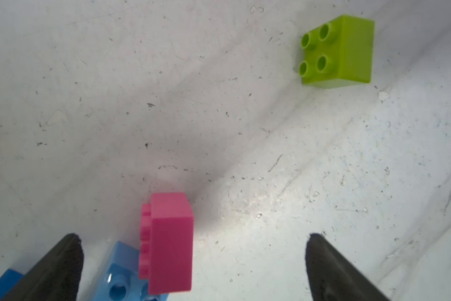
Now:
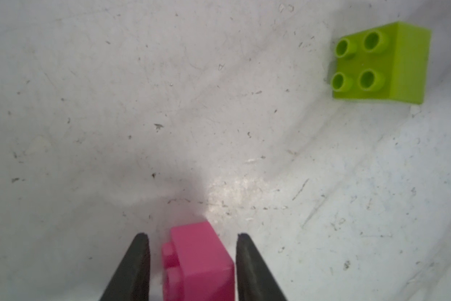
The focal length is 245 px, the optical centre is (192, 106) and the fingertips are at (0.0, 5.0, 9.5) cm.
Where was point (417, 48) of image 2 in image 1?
[361, 36]
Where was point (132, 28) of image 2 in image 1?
[129, 28]
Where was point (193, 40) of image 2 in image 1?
[178, 36]
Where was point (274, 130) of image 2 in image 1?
[249, 110]
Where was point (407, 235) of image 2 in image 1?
[383, 212]
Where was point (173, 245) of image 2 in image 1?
[150, 202]
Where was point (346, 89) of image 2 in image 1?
[309, 74]
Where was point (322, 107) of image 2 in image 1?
[292, 92]
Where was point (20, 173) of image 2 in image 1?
[43, 139]
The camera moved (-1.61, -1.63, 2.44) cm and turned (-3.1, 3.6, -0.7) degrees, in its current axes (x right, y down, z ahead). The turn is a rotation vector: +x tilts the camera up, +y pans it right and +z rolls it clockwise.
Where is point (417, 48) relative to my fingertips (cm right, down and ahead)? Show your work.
In image 1: (361, 36)
Lens distortion: small
Corrected for the turn = (361, 36) rotated by (3.1, -3.6, 0.7) degrees = (343, 27)
Shift in x = 343 - 417 = -74 px
Pixels from centre = 343 - 192 = 151 px
Depth = (focal length * move right - pixels from centre * move ahead) / shift = (245 * (-1.61) - 151 * 2.44) / (-74) = (-394.45 - 368.44) / (-74) = -762.89 / (-74) = 10.3 cm
Right of the camera: about 9.4 cm
Down from the camera: about -2.3 cm
From the fingertips = (right, down, depth) - fingertips = (9.4, -2.3, 10.3) - (0.0, 5.0, 9.5) = (9.4, -7.3, 0.8) cm
Between the fingers? no
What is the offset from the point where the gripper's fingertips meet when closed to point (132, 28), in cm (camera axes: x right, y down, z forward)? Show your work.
In image 1: (129, 28)
Lens distortion: small
Corrected for the turn = (129, 28) rotated by (3.1, -3.6, 0.7) degrees = (112, 11)
Shift in x = 112 - 132 = -20 px
Pixels from centre = 112 - 192 = -80 px
Depth = (focal length * move right - pixels from centre * move ahead) / shift = (245 * (-1.61) - (-80) * 2.44) / (-20) = (-394.45 - (-195.2)) / (-20) = -199.25 / (-20) = 10.0 cm
Right of the camera: about -2.4 cm
Down from the camera: about -2.9 cm
From the fingertips = (right, down, depth) - fingertips = (-2.4, -2.9, 10.0) - (0.0, 5.0, 9.5) = (-2.4, -7.9, 0.5) cm
Between the fingers? no
